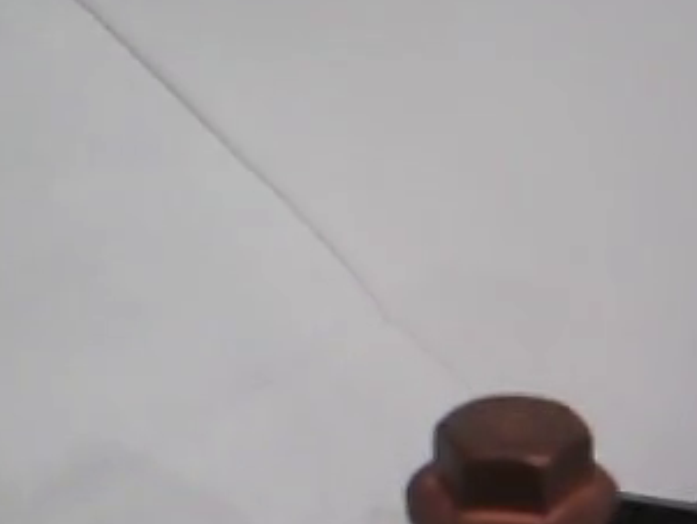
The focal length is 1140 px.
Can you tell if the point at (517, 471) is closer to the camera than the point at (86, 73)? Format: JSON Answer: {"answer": true}
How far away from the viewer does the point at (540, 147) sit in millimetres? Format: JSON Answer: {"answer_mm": 632}
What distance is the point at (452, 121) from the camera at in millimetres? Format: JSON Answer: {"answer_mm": 653}
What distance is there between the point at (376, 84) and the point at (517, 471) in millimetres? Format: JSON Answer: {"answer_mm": 587}
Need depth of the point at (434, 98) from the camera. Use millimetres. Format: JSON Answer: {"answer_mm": 655}
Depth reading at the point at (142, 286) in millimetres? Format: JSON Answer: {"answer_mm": 589}
